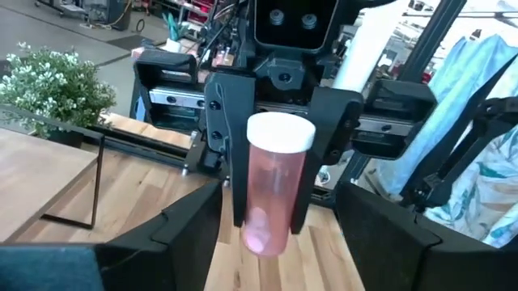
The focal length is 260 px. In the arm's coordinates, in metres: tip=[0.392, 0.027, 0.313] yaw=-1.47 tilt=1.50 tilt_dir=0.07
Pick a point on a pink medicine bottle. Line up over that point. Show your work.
Pink medicine bottle: at (279, 132)
Spot straight below the gripper: (284, 193)
Offset right in the image ≈ -0.010 m
Offset up in the image ≈ 0.007 m
Image right, in the arm's axes = (cos(yaw), sin(yaw)) = (cos(-1.47), sin(-1.47)) = (0.101, -0.995)
Image up, in the arm's axes = (-sin(yaw), cos(yaw)) = (0.995, 0.101)
Move = offset right · image right + offset up · image up = -0.010 · (0.101, -0.995) + 0.007 · (0.995, 0.101) = (0.006, 0.011) m
New position = tip + move = (0.392, 0.027) + (0.006, 0.011) = (0.398, 0.038) m
Distance to move = √(0.006² + 0.011²) = 0.013 m
Lined up already (within 0.02 m)? 0.013 < 0.02, so yes
